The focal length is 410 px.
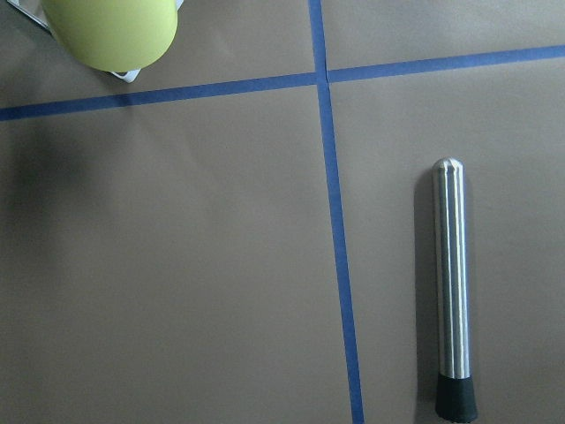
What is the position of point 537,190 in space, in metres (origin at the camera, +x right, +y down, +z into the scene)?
(0.210, -0.020, 0.339)

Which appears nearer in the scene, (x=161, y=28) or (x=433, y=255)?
(x=161, y=28)

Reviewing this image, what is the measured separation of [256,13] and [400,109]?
13.9 centimetres

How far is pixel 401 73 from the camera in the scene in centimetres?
33.2

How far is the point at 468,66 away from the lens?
33.2 centimetres

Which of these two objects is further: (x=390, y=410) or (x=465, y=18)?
(x=390, y=410)

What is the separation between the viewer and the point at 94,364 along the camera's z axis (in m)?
0.345

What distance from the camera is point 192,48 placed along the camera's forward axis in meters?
0.329

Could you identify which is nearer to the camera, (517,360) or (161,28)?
(161,28)

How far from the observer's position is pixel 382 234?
340 mm

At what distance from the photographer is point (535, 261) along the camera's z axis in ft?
1.125

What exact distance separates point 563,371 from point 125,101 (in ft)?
1.415

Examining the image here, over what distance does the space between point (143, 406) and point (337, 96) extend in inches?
12.04

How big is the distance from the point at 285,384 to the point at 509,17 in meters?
0.353

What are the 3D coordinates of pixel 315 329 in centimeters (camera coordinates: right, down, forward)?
(2.7, 9.7, 34.5)

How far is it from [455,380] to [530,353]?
7.6cm

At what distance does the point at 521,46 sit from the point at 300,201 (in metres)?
0.218

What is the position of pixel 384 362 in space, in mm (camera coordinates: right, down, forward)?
(86, 125, 347)

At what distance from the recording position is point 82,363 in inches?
13.58

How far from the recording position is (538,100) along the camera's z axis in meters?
0.334

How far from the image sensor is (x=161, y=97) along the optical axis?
33.1 cm
